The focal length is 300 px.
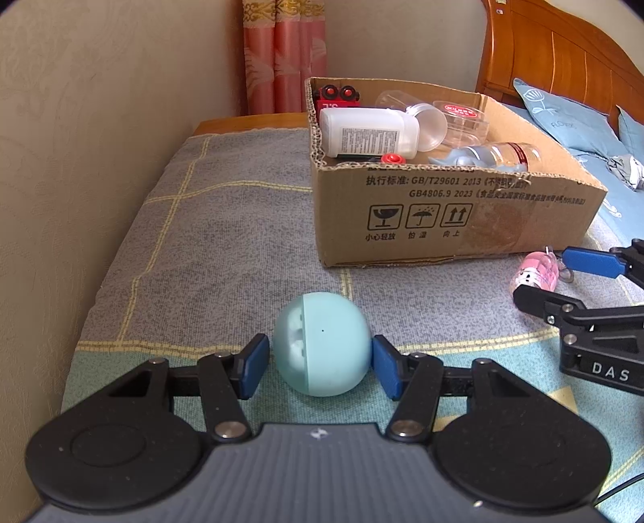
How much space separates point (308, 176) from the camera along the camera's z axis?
271 mm

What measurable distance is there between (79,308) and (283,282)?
0.163 metres

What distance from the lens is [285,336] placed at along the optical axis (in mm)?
141

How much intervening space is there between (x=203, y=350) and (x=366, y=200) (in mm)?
126

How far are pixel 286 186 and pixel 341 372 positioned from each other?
181mm

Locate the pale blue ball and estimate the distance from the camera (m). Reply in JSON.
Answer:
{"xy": [322, 350], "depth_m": 0.133}

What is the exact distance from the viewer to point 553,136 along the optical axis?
2.522ft

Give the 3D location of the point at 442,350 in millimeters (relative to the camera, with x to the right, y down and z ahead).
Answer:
(74, 48, 163)

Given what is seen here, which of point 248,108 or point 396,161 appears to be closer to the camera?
point 396,161

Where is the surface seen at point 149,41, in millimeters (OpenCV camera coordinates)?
(-191, -259, 224)

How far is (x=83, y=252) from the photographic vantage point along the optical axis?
185 mm

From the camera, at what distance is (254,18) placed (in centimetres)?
44.9

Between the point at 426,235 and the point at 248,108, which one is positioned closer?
the point at 426,235

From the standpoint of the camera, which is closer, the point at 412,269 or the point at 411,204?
the point at 411,204

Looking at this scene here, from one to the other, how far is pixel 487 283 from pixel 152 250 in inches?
10.15

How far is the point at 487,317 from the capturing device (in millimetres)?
178

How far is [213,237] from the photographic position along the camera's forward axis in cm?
21.9

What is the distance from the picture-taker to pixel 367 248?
7.47 inches
